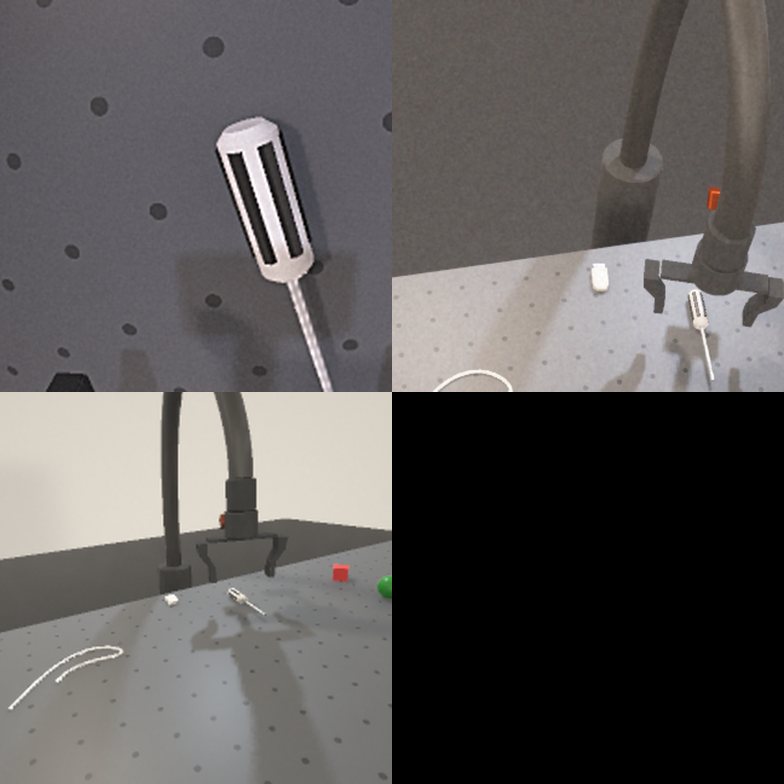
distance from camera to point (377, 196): 14.1 cm.
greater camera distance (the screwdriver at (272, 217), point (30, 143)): Point (30, 143).
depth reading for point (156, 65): 13.9 cm.
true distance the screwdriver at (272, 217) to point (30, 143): 9.1 cm.
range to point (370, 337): 16.5 cm.
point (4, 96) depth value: 15.3 cm.
